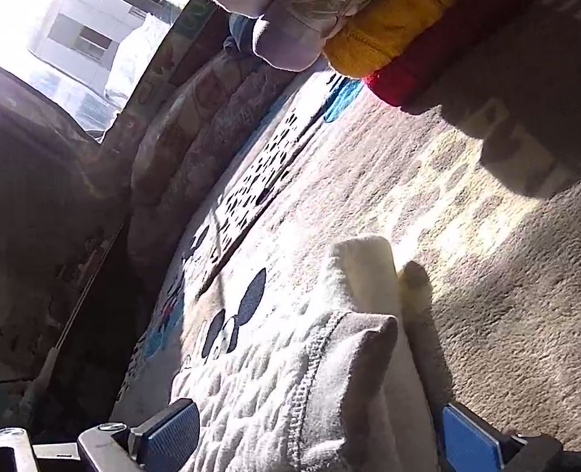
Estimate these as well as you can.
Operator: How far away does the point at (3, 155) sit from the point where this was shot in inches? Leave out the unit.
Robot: 70.4
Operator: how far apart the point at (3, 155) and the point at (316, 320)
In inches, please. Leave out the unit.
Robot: 82.3
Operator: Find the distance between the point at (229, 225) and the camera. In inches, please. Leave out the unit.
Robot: 33.4
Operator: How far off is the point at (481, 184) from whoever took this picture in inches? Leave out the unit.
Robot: 9.8
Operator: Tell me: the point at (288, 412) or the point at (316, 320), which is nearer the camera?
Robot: point at (288, 412)
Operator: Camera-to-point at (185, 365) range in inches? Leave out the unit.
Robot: 23.9
